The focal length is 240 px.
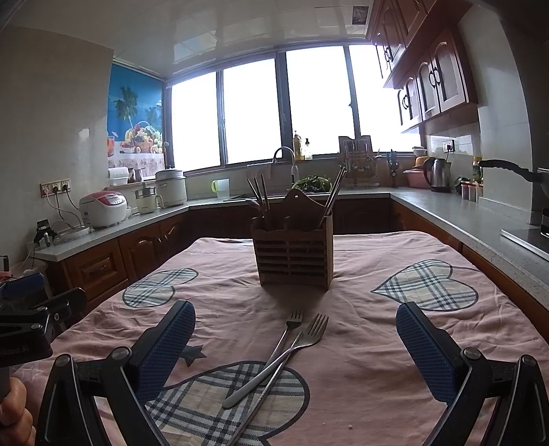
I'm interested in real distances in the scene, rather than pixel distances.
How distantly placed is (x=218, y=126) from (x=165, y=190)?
969mm

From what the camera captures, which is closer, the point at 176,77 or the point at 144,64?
the point at 144,64

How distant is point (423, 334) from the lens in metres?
0.070

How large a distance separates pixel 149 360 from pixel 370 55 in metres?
2.669

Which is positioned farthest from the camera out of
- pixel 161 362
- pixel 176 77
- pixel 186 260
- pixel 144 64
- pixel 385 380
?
pixel 176 77

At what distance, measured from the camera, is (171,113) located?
2.444m

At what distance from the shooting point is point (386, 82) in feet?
5.287

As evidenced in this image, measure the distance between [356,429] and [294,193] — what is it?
42.4 cm

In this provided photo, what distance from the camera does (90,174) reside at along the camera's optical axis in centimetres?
138.8

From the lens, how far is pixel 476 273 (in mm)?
355

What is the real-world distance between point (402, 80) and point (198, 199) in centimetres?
206.7

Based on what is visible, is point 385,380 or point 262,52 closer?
point 385,380

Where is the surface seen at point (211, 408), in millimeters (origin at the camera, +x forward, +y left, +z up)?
(195, 72, -196)

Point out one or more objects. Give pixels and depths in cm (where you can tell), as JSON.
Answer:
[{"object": "bright window", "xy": [269, 108]}, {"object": "grey countertop", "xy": [477, 222], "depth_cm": 55.5}, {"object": "slatted brown wooden utensil holder", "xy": [294, 255], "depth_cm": 44.9}]

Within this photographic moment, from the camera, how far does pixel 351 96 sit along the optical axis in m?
1.993

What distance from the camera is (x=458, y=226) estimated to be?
1.771 ft

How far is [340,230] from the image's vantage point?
1.528 meters

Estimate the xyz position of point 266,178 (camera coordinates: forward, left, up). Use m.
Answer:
(2.130, 0.077, 0.394)
